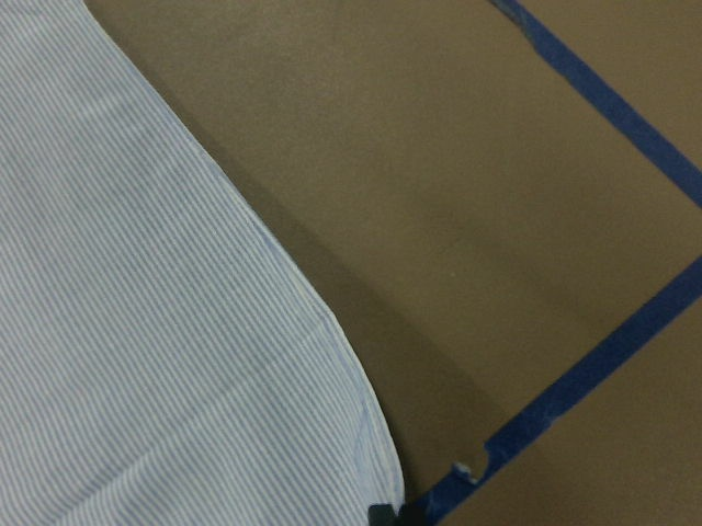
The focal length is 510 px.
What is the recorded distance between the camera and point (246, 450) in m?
0.182

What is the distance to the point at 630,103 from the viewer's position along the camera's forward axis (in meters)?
0.192

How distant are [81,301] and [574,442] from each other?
0.628 ft

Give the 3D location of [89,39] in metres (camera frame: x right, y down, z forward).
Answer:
(-0.116, -0.098, 0.223)

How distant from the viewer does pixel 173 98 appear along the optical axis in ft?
0.706

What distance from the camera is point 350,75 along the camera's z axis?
0.681 feet

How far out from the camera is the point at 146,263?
0.659ft

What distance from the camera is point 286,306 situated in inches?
7.53

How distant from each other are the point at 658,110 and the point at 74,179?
0.233 m

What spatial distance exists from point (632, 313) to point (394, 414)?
3.59 inches

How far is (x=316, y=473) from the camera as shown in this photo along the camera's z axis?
177mm

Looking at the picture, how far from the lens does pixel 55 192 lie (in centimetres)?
21.2

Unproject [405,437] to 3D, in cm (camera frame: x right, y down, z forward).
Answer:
(1.9, 6.3, 18.0)

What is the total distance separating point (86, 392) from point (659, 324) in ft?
0.696

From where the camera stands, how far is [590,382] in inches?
6.93

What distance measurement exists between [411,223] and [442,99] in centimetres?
5.2

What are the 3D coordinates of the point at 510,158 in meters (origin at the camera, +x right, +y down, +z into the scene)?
(0.060, -0.039, 0.193)

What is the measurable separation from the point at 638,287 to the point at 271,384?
0.136 metres

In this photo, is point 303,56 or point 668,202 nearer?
point 668,202

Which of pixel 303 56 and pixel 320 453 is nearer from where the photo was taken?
pixel 320 453

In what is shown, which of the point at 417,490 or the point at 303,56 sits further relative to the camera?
the point at 303,56
